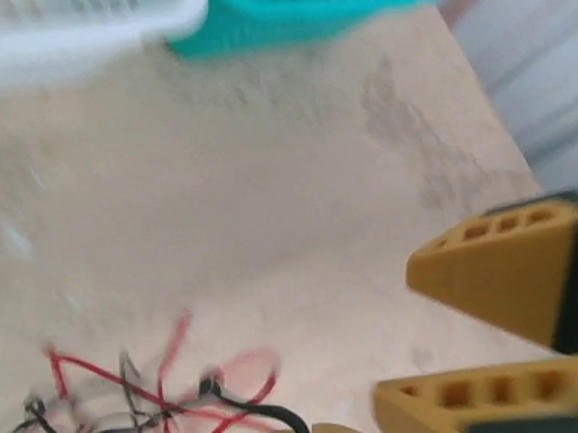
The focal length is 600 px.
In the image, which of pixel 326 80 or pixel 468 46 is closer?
pixel 326 80

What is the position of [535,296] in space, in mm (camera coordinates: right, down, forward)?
(92, 30, 218)

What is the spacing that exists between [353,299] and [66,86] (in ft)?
0.84

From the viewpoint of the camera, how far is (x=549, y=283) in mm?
214

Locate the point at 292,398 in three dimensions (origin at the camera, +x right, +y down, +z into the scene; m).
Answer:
(0.003, 0.121, 0.391)

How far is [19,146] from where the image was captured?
0.36 meters

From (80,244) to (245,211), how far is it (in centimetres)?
12.4

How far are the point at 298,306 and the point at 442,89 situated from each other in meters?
0.35

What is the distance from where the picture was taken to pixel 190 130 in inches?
17.30

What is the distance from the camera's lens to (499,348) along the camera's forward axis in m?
0.53

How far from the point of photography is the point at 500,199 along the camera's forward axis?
635 millimetres

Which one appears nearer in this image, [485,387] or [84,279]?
[485,387]

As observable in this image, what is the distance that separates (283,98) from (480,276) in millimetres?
324

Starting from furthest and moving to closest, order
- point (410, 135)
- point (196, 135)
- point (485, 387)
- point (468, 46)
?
1. point (468, 46)
2. point (410, 135)
3. point (196, 135)
4. point (485, 387)

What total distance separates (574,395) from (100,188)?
0.31 m

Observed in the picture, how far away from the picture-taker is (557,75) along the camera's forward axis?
28.54 inches

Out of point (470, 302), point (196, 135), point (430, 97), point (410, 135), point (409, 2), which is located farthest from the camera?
point (430, 97)

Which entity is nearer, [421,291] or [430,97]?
[421,291]

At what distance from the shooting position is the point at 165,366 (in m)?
0.35

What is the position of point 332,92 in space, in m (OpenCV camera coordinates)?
(0.040, -0.114, 0.552)

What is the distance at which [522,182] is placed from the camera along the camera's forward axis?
2.212 ft

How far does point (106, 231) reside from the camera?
1.211ft

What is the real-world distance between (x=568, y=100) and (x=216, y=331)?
559 mm
